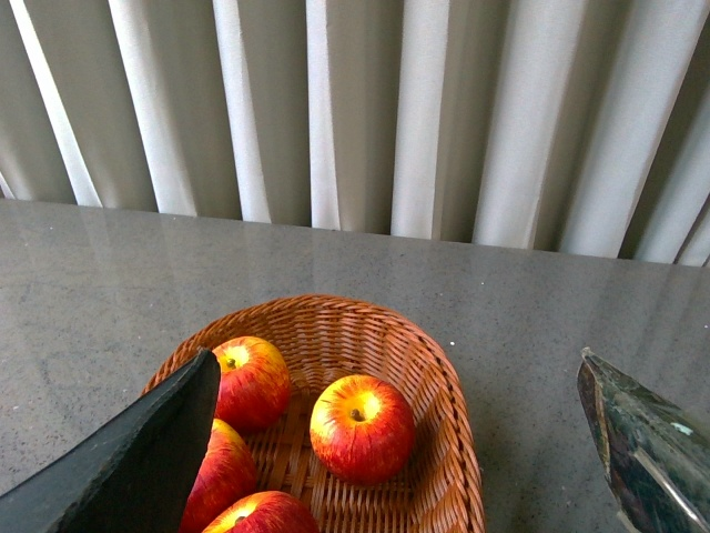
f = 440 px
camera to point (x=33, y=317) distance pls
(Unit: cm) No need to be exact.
52 cm
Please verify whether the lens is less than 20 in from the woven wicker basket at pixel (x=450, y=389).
Yes
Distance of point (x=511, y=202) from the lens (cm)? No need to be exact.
63 cm
